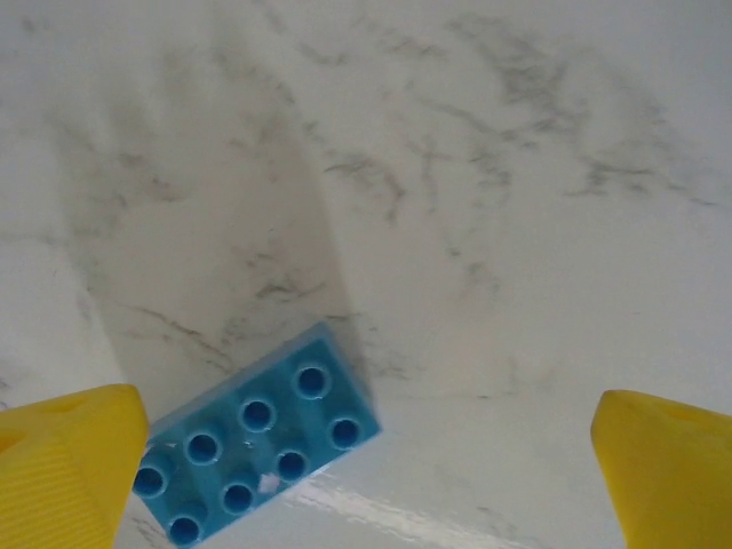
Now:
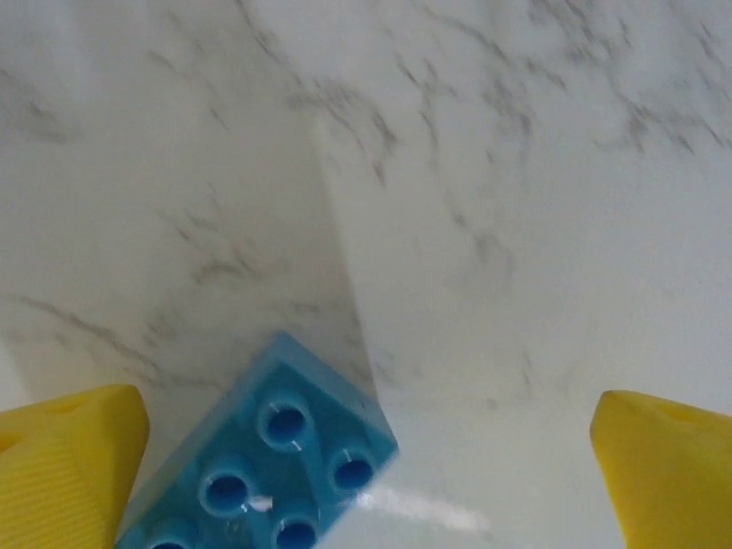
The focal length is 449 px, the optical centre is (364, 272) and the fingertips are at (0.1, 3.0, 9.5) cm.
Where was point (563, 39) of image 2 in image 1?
[534, 115]
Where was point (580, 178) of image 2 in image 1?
[552, 219]
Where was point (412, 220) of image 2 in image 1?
[417, 253]
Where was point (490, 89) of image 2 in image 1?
[476, 155]
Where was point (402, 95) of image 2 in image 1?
[408, 162]
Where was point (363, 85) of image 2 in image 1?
[379, 155]
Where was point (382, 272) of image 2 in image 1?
[394, 292]
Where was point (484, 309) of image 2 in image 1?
[474, 321]
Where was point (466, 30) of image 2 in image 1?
[457, 113]
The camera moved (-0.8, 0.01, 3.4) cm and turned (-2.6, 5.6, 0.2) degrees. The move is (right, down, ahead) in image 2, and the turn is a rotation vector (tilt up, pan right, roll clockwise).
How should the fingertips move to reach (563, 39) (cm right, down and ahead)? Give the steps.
Match in image 1: (534, 115)
Lens distortion: small
Without the rotation = (534, 115) rotated by (2.6, -5.6, -0.2) degrees = (487, 97)
Parallax in x = 487 − 563 = -76 px
Pixels from centre = 487 − 364 = 123 px
Depth = (focal length × move right − pixels from centre × move ahead) / parallax = (449 × (-0.8) − 123 × 3.4) / (-76) = (-359.2 − 418.2) / (-76) = -777.4 / (-76) = 10.2 cm
Right of the camera = (x − centre x) × depth / focal length = (563 − 364) × 10.2 / 449 = 4.5 cm
Down from the camera = (y − centre y) × depth / focal length = (39 − 272) × 10.2 / 449 = -5.3 cm
From the fingertips = (right, down, depth) − fingertips = (4.5, -5.3, 10.2) − (0.1, 3.0, 9.5) = (4.4, -8.3, 0.7) cm
Between the fingers? no
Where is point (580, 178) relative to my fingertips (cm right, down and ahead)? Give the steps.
Match in image 1: (552, 219)
Lens distortion: small
Without the rotation = (552, 219) rotated by (2.6, -5.6, -0.2) degrees = (503, 200)
Parallax in x = 503 − 580 = -77 px
Pixels from centre = 503 − 364 = 139 px
Depth = (focal length × move right − pixels from centre × move ahead) / parallax = (449 × (-0.8) − 139 × 3.4) / (-77) = (-359.2 − 472.6) / (-77) = -831.8 / (-77) = 10.8 cm
Right of the camera = (x − centre x) × depth / focal length = (580 − 364) × 10.8 / 449 = 5.2 cm
Down from the camera = (y − centre y) × depth / focal length = (178 − 272) × 10.8 / 449 = -2.3 cm
From the fingertips = (right, down, depth) − fingertips = (5.2, -2.3, 10.8) − (0.1, 3.0, 9.5) = (5.1, -5.3, 1.3) cm
Between the fingers? no
